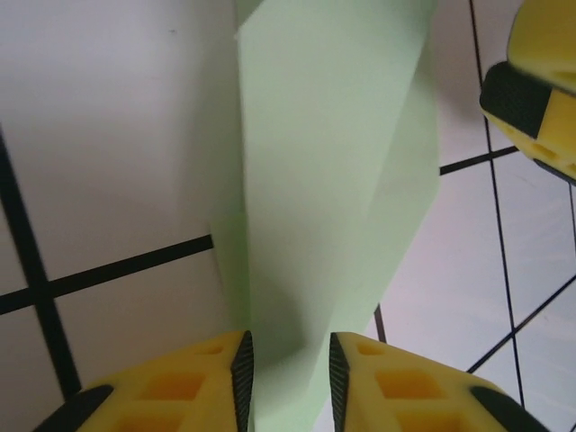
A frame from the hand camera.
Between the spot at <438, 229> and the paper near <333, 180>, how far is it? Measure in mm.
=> About 65 millimeters.
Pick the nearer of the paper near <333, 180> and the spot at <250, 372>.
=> Going with the spot at <250, 372>.
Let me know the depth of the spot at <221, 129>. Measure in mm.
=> It's 103 millimeters away.
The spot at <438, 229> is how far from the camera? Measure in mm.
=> Maybe 160 millimeters.
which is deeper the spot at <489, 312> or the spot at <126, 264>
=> The spot at <489, 312> is deeper.
